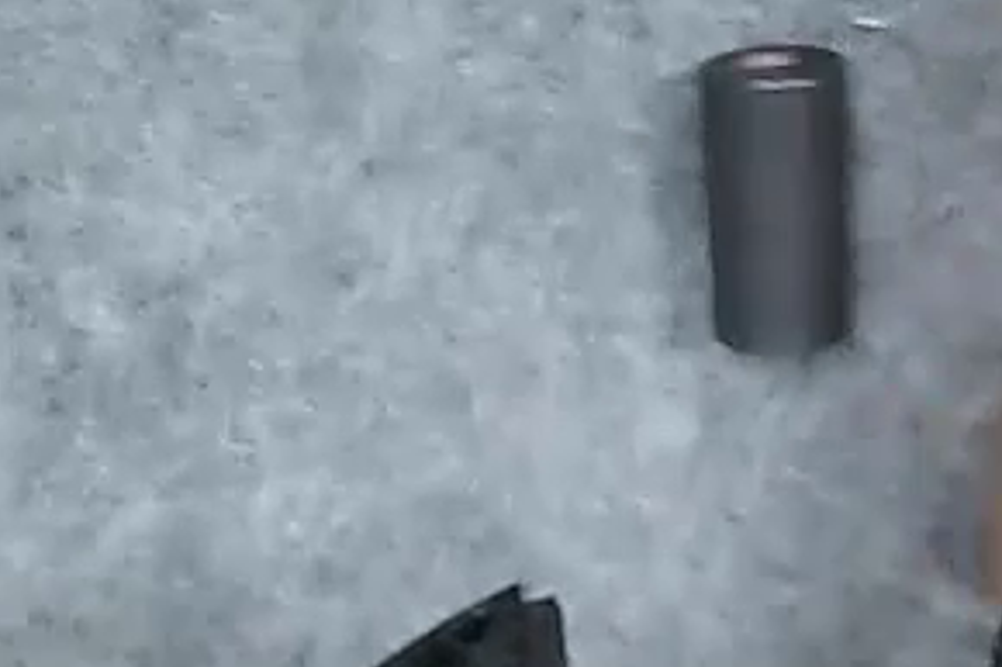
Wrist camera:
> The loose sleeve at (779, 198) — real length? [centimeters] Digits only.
3.8
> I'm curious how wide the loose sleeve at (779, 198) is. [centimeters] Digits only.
1.8
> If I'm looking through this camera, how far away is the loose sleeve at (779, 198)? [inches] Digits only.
7.3
